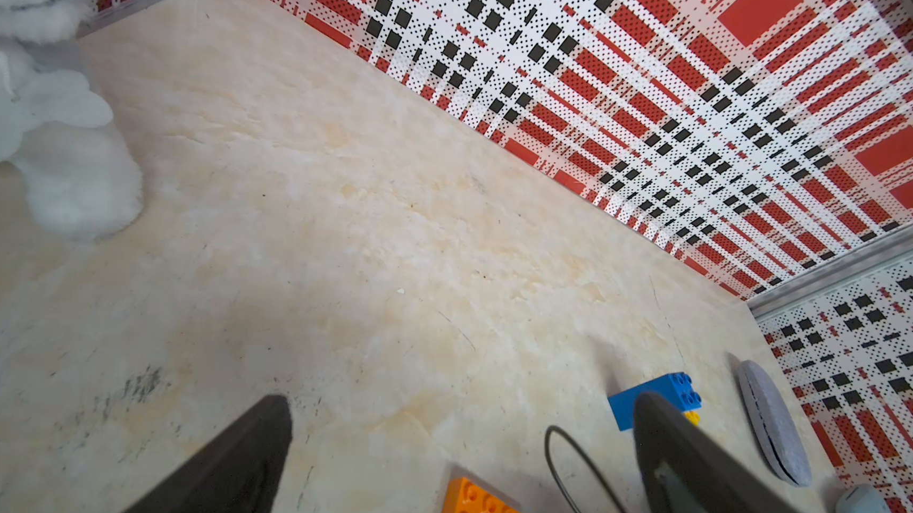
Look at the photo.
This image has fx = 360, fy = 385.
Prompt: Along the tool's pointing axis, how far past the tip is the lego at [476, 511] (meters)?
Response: 0.065 m

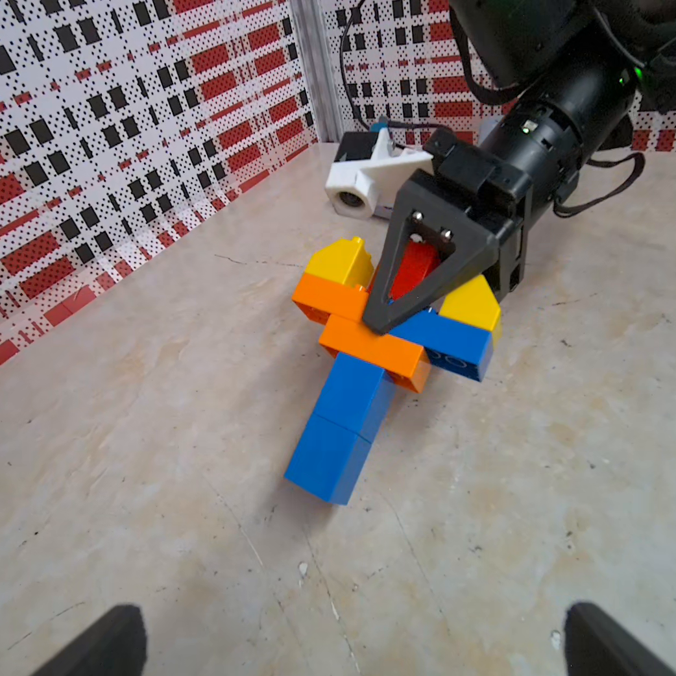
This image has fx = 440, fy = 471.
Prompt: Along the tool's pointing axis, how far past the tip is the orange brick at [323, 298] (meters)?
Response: 0.204 m

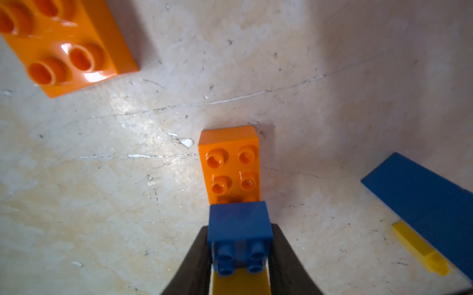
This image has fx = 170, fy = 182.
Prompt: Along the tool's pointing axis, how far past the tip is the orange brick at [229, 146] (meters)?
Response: 0.014 m

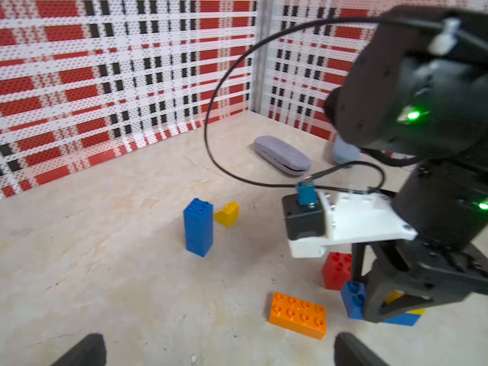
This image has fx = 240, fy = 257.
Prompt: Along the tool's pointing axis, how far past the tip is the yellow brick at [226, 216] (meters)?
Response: 0.294 m

